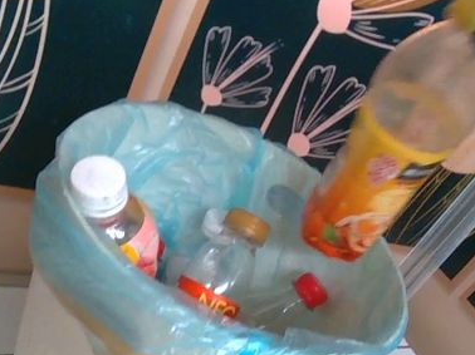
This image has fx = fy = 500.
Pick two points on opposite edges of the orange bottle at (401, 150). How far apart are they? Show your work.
Actual size ≈ 5.2 cm
Endpoints: (358, 113), (429, 173)
Size in pixels = √((429 − 358)² + (173 − 113)²) = 93 px
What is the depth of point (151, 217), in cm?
31.1
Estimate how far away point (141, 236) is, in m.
0.300
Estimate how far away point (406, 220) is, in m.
0.847
